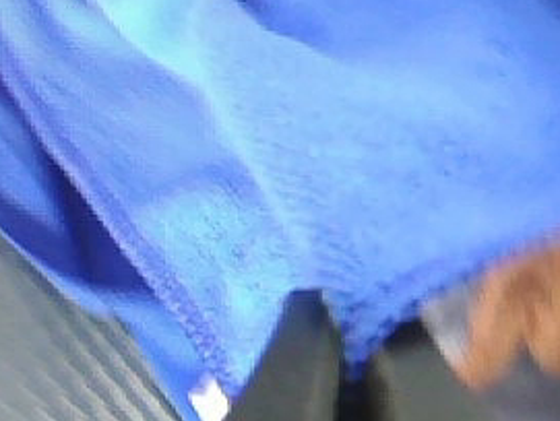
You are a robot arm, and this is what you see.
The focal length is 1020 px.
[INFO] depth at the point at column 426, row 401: 9.2 centimetres
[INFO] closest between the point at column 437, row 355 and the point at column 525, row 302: the point at column 437, row 355
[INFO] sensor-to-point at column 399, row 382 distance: 9.5 centimetres
